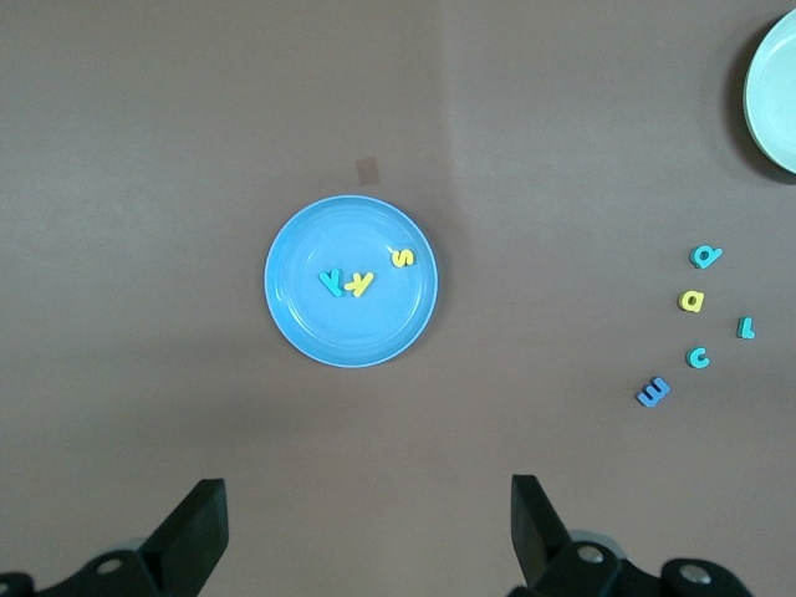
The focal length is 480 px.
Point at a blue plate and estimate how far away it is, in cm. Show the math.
Location: (341, 236)
Edges: (265, 281), (437, 281)
Span in pixels = 437 - 265 = 172 px
Physical span ≈ 19.6 cm
Distance = focal length * physical span / span in pixels = 480 * 19.6 / 172 = 54.7 cm
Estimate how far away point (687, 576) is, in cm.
9.4
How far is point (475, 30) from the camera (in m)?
0.541
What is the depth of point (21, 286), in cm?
57.0
